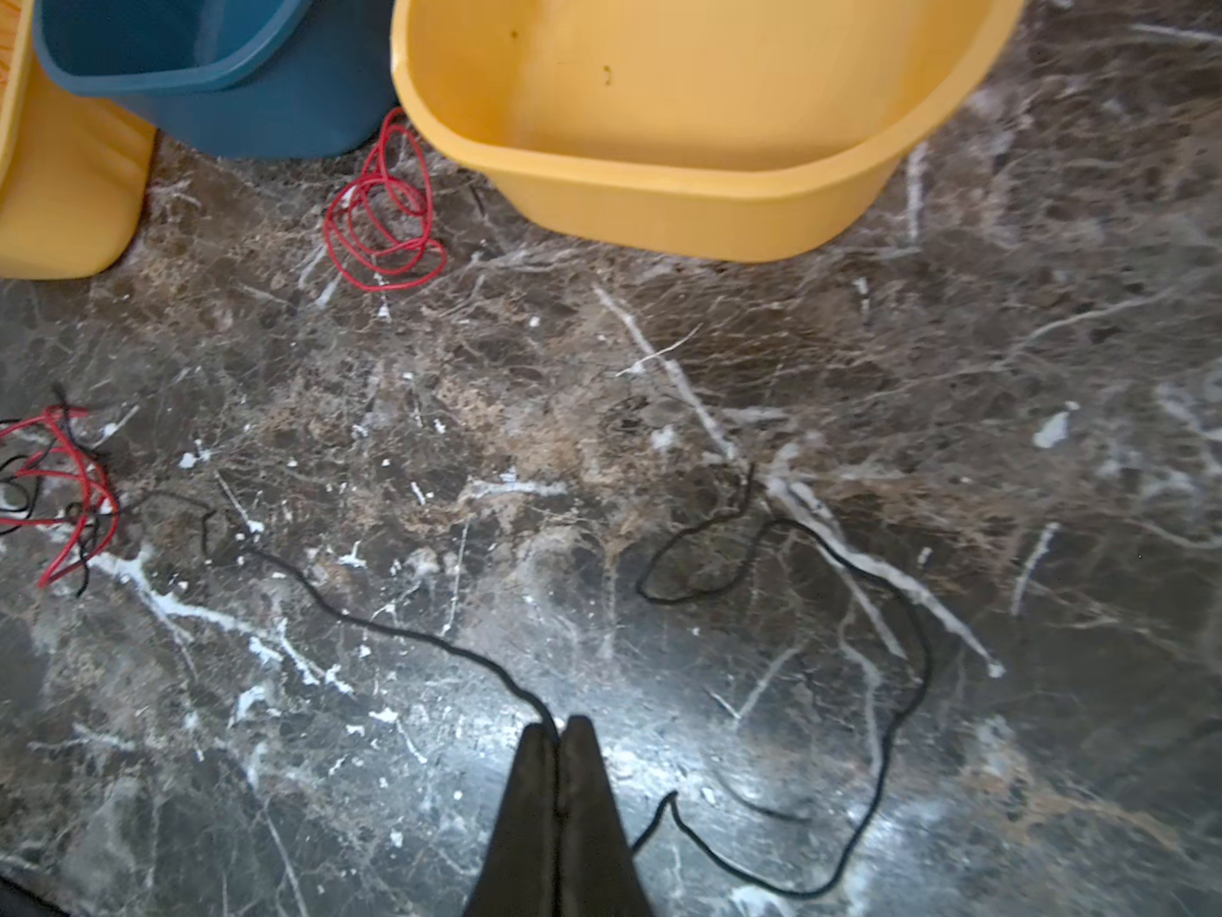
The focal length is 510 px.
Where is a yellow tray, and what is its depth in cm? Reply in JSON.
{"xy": [709, 128], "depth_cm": 18.7}
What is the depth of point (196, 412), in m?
0.261
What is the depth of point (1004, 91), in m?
0.162
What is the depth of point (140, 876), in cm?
24.5
